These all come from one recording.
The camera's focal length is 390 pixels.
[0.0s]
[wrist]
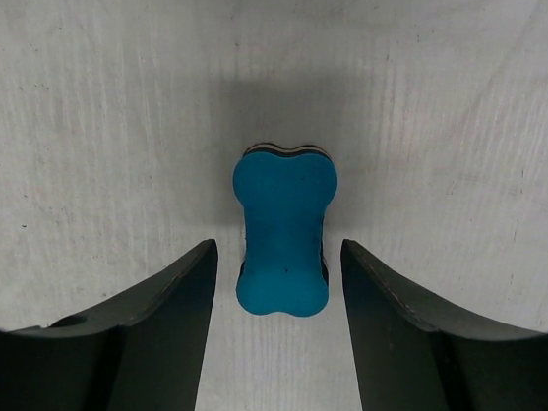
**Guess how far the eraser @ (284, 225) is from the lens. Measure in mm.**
approx. 150 mm

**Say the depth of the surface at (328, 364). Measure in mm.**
approx. 206 mm

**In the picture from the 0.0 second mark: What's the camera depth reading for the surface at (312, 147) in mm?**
approx. 161 mm

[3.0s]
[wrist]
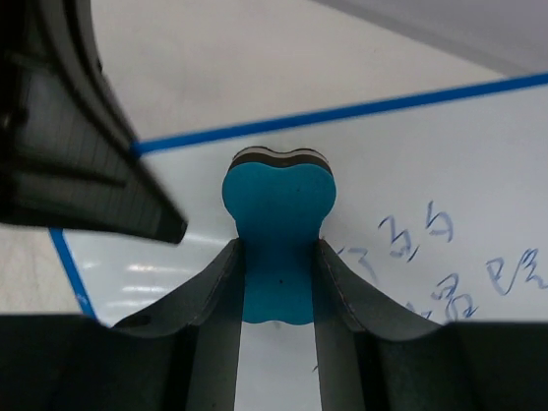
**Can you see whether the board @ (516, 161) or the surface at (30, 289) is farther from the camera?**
the surface at (30, 289)

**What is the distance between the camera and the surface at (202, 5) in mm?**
approx. 405 mm

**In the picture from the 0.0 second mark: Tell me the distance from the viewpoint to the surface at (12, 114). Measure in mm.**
approx. 170 mm

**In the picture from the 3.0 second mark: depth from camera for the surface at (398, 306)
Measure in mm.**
approx. 84 mm

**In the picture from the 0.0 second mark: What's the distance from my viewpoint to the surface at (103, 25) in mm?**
approx. 155 mm

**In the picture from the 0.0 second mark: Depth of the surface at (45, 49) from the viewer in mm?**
approx. 160 mm

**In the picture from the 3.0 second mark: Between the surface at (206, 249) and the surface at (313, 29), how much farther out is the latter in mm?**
approx. 196 mm

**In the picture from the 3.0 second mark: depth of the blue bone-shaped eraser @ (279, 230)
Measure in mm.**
approx. 141 mm

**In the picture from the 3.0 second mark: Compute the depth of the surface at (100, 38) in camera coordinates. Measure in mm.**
approx. 394 mm

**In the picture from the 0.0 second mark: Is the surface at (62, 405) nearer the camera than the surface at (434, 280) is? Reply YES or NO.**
YES

